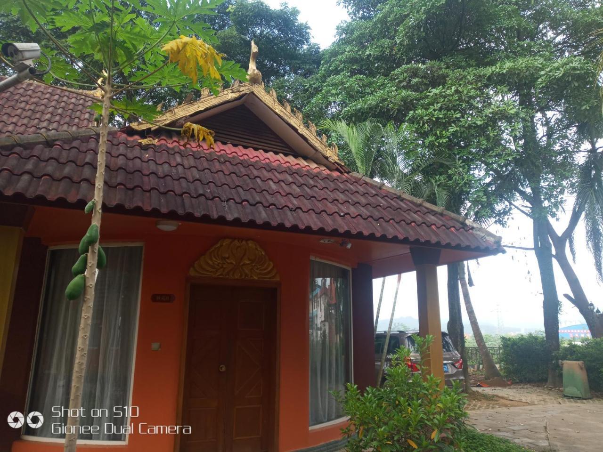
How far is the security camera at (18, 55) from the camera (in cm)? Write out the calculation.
Edge pixels: (1, 52), (40, 52)
Actual size ≈ 24.3 cm
Size in the image = 40 - 1 = 39 px
Focal length ≈ 420 px
Depth = focal length · actual size / size in the image = 420 · 24.3 / 39 = 261.7 cm
